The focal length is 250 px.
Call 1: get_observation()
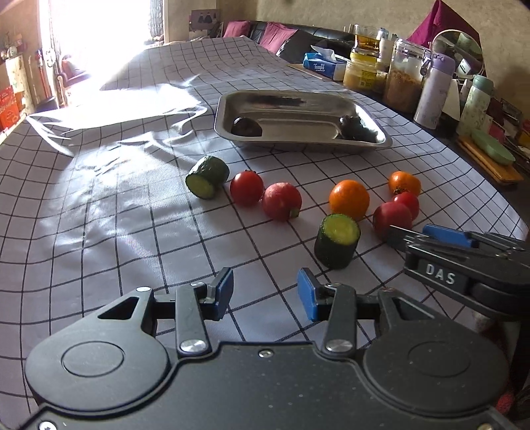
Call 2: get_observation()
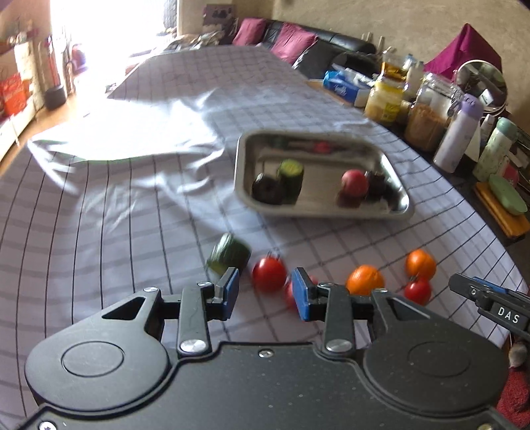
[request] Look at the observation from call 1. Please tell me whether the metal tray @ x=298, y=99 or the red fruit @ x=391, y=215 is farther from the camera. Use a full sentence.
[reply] Comparing the red fruit @ x=391, y=215 and the metal tray @ x=298, y=99, the more distant object is the metal tray.
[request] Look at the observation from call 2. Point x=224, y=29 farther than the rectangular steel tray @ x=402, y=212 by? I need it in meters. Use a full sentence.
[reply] Along the viewing axis, point x=224, y=29 lies beyond the rectangular steel tray @ x=402, y=212 by 2.782 m.
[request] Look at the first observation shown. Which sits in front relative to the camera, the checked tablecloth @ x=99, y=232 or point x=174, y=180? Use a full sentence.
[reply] Of the checked tablecloth @ x=99, y=232 and point x=174, y=180, the shallower in depth is the checked tablecloth @ x=99, y=232.
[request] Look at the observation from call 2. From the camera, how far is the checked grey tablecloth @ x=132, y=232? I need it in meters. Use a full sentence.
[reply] The camera sees the checked grey tablecloth @ x=132, y=232 at a depth of 0.268 m.
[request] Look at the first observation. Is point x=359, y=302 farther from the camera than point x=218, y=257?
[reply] no
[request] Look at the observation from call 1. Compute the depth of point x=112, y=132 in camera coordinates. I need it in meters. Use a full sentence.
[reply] Measured from the camera, point x=112, y=132 is 0.347 m away.
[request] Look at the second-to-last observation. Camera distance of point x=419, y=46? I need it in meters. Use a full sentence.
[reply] Seen from the camera, point x=419, y=46 lies at a depth of 0.381 m.
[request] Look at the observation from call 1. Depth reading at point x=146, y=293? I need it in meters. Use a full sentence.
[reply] Point x=146, y=293 lies at roughly 0.088 m from the camera.
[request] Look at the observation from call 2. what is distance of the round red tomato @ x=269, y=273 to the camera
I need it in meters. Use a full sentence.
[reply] The distance from the camera to the round red tomato @ x=269, y=273 is 0.222 m.
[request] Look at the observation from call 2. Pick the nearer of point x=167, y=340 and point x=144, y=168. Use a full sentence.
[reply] Point x=167, y=340 and point x=144, y=168 differ in depth, and the closer of them is point x=167, y=340.
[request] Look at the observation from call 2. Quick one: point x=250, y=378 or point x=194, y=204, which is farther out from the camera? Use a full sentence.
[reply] When point x=194, y=204 and point x=250, y=378 are compared by camera distance, the farther is point x=194, y=204.
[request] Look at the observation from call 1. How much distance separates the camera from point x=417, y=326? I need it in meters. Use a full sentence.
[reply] The distance between the lens and point x=417, y=326 is 0.061 m.
